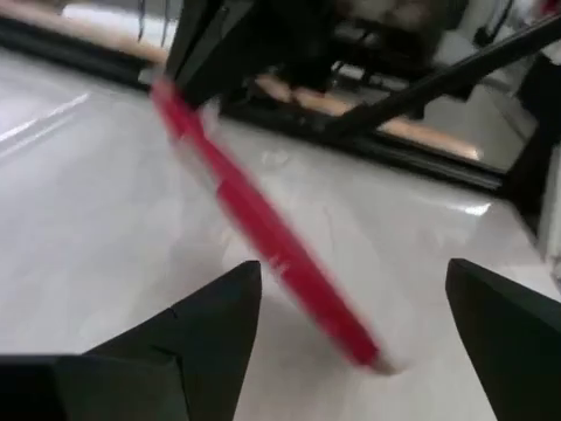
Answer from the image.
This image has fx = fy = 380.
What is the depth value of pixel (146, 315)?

It's about 21.5 cm away.

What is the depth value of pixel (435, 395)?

It's about 20.3 cm away.

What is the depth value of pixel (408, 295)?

It's about 26.5 cm away.

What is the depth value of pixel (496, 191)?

It's about 41.6 cm away.

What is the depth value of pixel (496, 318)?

It's about 7.6 cm away.

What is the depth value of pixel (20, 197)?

It's about 27.0 cm away.

